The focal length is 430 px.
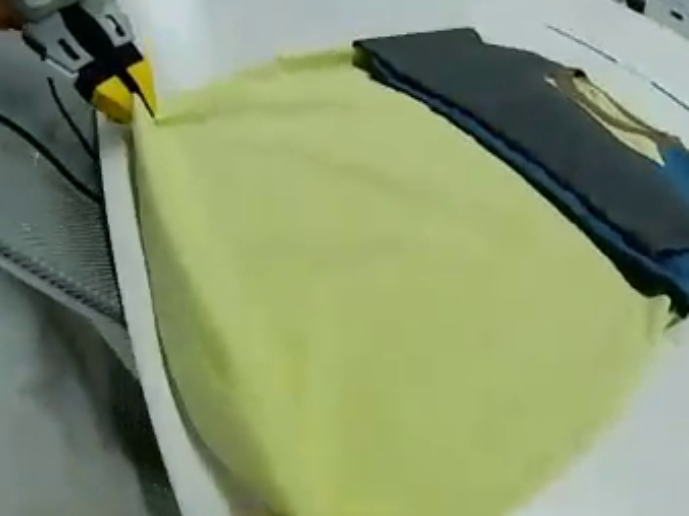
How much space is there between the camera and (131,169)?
0.261 m

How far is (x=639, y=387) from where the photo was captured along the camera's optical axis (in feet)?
0.449

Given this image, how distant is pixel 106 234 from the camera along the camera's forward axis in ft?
0.779

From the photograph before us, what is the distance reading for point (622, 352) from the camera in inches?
5.74

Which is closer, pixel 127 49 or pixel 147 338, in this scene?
pixel 147 338

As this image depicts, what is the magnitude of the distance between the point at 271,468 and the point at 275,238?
0.103 m

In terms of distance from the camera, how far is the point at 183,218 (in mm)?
194

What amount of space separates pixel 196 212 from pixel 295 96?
14.6cm

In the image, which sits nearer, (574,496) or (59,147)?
(574,496)

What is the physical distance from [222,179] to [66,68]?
6.68 inches

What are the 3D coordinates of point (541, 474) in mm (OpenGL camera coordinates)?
(67, -67, -117)

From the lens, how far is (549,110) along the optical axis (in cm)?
28.5

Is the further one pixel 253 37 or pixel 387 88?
pixel 253 37

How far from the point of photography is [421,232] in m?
0.189

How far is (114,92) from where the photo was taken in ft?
0.888

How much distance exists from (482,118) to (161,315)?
0.757 ft

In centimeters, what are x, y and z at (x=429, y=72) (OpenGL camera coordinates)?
(7.0, 14.9, -31.5)

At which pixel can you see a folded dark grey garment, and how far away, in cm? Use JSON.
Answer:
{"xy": [576, 147], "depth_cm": 25.3}
